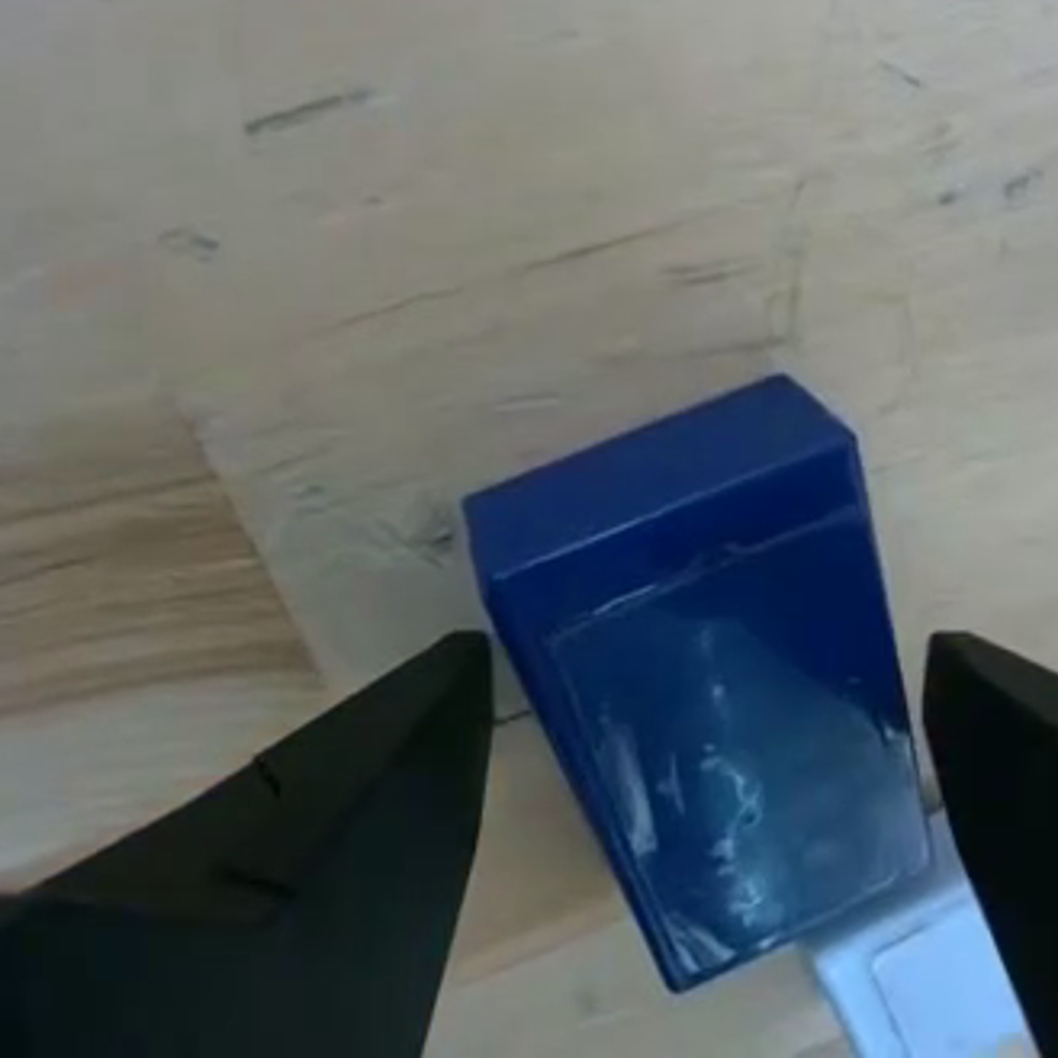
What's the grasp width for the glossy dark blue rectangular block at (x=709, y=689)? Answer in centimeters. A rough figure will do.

about 3 centimeters

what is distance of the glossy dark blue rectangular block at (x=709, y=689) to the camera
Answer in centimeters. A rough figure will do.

about 9 centimeters

